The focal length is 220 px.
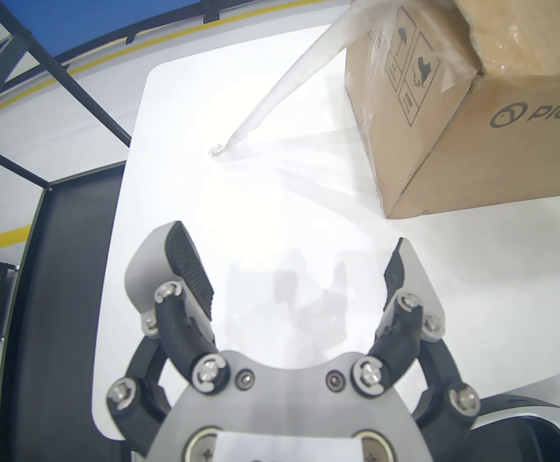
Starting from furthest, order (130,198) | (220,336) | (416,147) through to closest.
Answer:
(130,198)
(220,336)
(416,147)

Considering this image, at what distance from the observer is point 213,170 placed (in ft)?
0.973

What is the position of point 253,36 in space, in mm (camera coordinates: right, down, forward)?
(-202, -1420, 1514)

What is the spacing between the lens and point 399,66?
0.500ft

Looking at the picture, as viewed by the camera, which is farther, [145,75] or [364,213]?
[145,75]

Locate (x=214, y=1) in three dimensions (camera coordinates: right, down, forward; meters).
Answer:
(-0.540, -1.850, 1.621)

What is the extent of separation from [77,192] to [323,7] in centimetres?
207.3

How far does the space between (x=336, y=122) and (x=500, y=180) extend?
0.200 m

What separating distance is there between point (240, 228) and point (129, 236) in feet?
0.491

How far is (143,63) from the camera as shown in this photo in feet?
5.188

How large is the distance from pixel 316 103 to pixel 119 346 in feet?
1.291

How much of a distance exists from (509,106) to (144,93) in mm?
517

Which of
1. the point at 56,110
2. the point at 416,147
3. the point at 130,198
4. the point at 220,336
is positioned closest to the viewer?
the point at 416,147

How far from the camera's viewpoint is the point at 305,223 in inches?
9.63

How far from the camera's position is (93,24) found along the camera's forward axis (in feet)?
5.130

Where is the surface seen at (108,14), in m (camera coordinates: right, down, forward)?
(-1.344, -1.679, 1.536)

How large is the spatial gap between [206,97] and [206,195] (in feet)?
0.646

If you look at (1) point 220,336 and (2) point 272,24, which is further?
(2) point 272,24

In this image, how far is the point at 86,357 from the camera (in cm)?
41.2

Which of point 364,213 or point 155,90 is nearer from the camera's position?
point 364,213

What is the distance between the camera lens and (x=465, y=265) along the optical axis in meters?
0.200

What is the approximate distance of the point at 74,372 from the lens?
40.0 cm

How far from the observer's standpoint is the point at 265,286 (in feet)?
0.739
